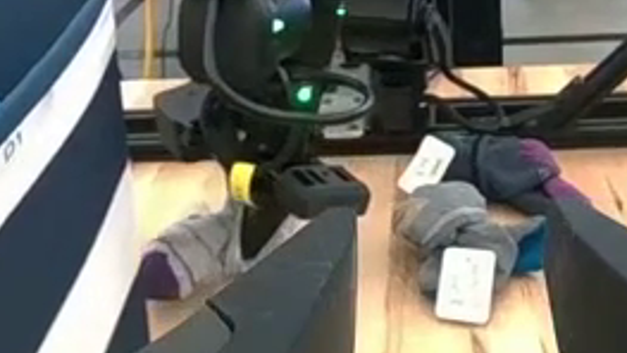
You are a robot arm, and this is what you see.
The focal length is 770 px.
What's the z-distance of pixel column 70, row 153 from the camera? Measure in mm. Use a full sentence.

The image puts pixel column 70, row 153 at a depth of 326 mm.

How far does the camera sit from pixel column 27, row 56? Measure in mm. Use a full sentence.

The distance from the camera to pixel column 27, row 56 is 408 mm.

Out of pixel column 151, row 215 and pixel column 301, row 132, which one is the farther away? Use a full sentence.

Of pixel column 151, row 215 and pixel column 301, row 132, the one with the larger depth is pixel column 151, row 215.

